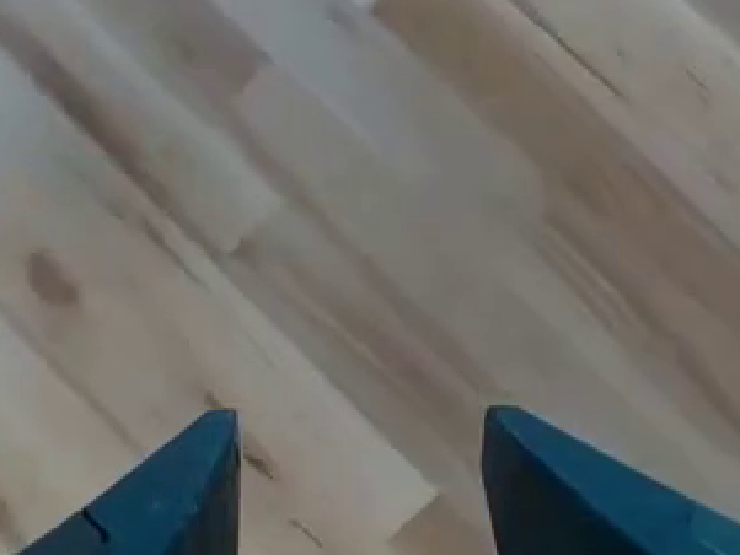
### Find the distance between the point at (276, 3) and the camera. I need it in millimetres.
369 millimetres

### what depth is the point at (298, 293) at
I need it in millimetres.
368 millimetres

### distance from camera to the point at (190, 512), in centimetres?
7.1 centimetres

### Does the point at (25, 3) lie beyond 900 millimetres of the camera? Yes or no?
no

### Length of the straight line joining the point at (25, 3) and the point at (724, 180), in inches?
13.1 inches

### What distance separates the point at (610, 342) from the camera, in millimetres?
357 millimetres

